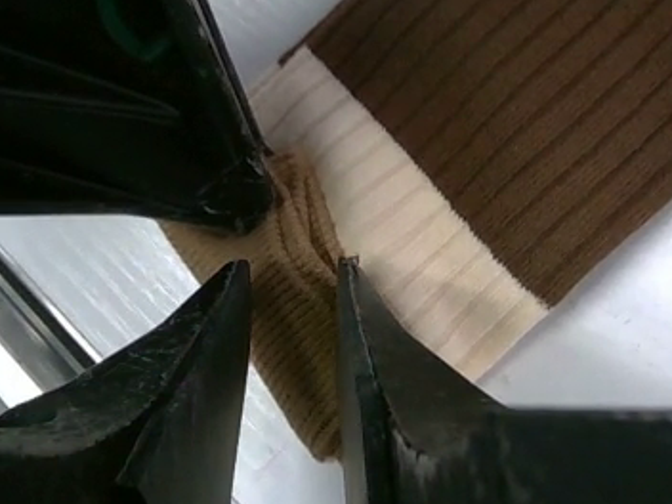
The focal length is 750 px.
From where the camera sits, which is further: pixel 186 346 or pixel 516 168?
pixel 516 168

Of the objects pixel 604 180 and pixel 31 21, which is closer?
pixel 31 21

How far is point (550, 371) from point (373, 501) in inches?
3.22

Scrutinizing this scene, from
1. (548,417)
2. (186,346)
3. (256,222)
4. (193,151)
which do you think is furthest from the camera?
(256,222)

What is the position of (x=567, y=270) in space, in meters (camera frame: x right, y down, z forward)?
(0.045, 0.003, 0.148)

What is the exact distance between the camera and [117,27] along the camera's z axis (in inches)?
4.47

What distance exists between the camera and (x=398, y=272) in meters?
0.159

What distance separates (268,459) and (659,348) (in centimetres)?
8.6

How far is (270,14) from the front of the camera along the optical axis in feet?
0.567

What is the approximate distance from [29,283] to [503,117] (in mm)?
125

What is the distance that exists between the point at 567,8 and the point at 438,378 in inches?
3.74

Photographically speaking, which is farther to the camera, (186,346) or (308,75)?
(308,75)

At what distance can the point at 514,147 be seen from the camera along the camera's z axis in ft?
0.497

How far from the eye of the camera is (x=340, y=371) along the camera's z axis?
0.471 feet

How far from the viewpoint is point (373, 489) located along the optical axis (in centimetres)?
8.2

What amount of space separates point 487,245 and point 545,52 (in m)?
0.041

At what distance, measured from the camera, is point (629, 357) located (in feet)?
0.490

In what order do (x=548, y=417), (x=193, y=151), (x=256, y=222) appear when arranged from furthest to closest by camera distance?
(x=256, y=222), (x=193, y=151), (x=548, y=417)

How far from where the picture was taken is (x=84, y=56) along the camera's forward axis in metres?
0.115

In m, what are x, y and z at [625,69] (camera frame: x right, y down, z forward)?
(0.057, -0.036, 0.147)

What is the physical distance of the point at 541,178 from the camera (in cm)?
15.0

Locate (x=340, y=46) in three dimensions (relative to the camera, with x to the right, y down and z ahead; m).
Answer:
(0.001, -0.046, 0.164)
